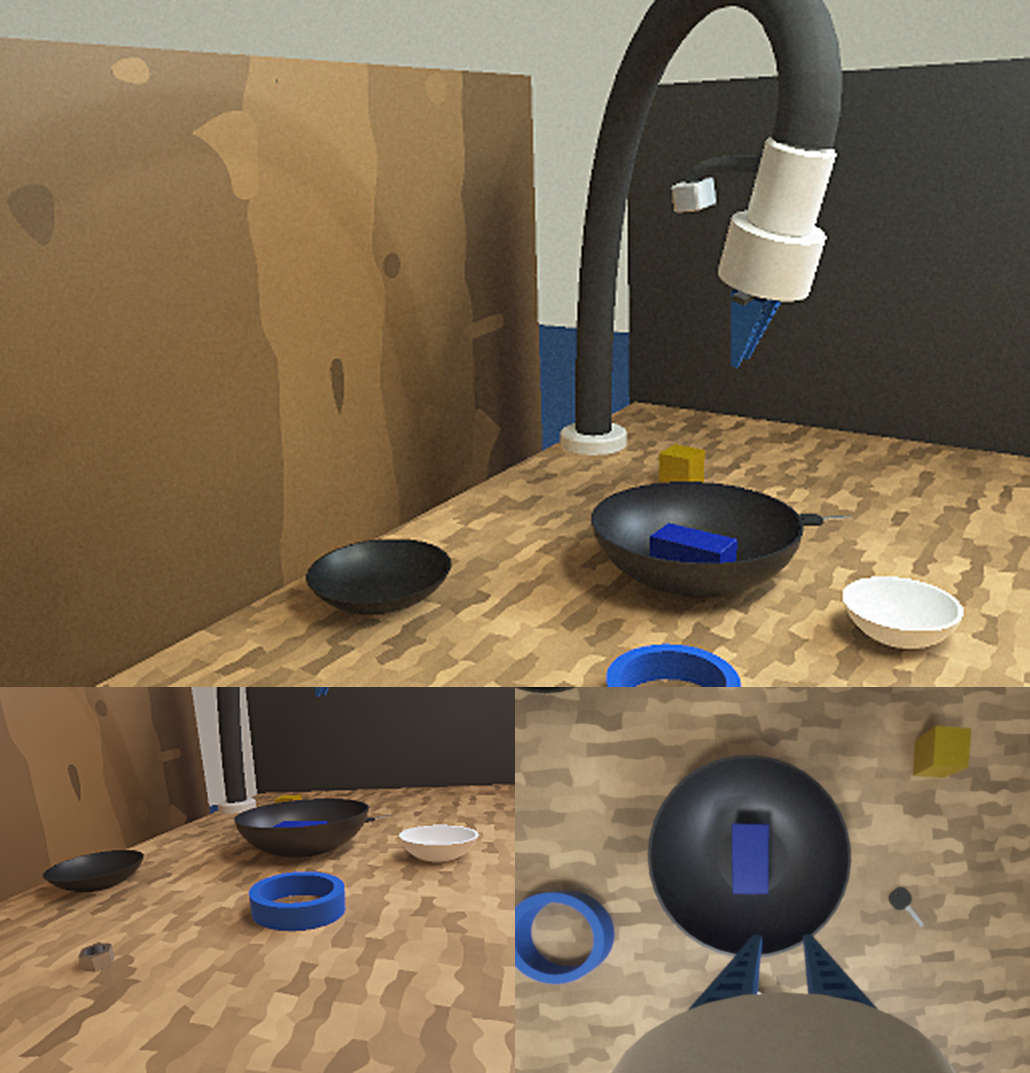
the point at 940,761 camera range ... 30.6 cm
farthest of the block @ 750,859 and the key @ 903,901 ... the key
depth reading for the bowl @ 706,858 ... 33.1 cm
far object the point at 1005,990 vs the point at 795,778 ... the point at 1005,990
